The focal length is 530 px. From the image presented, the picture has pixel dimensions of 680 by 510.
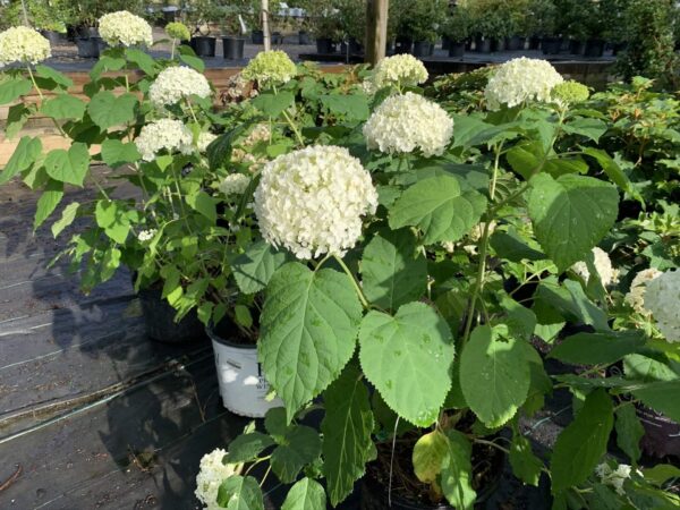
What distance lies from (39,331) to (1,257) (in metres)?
0.95

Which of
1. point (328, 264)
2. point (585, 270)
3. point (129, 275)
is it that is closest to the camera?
point (328, 264)

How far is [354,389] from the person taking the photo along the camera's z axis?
3.66 ft

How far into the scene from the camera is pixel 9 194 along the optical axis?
4266 mm

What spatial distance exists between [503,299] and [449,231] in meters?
0.43

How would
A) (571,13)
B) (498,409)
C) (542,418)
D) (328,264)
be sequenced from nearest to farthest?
(498,409) < (328,264) < (542,418) < (571,13)

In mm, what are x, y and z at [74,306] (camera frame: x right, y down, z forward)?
(-1405, 273, 2818)

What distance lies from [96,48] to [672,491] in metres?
8.71

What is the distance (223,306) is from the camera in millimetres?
1899

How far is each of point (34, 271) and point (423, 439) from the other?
2.77 metres

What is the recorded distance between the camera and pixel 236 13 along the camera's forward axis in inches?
520

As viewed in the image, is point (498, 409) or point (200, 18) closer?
point (498, 409)

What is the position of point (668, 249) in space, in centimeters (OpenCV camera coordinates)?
(144, -2, 233)

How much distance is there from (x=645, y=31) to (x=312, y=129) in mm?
4928

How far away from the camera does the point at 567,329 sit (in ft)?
8.07

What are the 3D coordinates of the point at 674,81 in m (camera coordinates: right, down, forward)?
(2.62, -1.36, 4.16)

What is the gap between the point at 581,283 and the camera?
1.31m

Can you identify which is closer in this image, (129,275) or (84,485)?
(84,485)

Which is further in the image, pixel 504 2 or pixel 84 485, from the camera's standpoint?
pixel 504 2

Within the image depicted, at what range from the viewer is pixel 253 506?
1.13 meters

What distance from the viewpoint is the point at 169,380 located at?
2299 millimetres

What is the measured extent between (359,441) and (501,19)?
11556 mm

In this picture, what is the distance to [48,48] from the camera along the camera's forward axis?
1.99 metres
